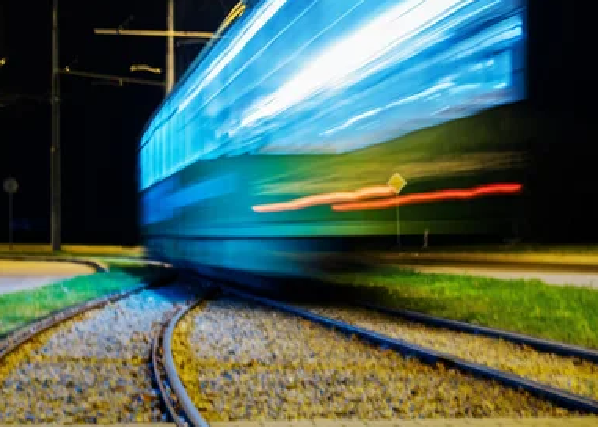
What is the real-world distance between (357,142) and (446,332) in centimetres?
310

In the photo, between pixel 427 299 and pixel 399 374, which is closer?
pixel 399 374

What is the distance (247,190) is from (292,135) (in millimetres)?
2281

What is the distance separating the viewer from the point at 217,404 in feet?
27.6

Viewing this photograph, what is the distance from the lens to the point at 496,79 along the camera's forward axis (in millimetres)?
11659

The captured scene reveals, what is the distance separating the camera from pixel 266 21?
1557cm

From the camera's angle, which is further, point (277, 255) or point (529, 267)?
point (529, 267)

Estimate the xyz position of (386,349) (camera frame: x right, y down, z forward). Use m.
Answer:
(1.01, 1.57, 11.91)

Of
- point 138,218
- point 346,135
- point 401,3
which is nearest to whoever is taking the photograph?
point 401,3

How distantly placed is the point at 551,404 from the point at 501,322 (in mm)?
6805

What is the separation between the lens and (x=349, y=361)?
10.9 meters

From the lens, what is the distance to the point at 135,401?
856 cm

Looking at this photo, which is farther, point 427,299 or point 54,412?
point 427,299

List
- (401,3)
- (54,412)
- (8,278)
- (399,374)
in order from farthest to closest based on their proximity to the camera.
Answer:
1. (8,278)
2. (401,3)
3. (399,374)
4. (54,412)

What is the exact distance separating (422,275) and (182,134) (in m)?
8.27

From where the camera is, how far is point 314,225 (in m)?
16.4

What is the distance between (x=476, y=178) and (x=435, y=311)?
308 centimetres

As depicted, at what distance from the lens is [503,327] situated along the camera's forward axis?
575 inches

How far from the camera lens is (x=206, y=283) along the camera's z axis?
80.5 feet

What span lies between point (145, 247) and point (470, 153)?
2249cm

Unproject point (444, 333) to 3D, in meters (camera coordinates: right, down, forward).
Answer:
(1.95, 1.61, 13.82)

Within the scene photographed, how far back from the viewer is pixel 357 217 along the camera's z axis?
52.6 feet

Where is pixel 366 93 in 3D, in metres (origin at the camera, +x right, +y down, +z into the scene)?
(0.91, -1.62, 14.10)
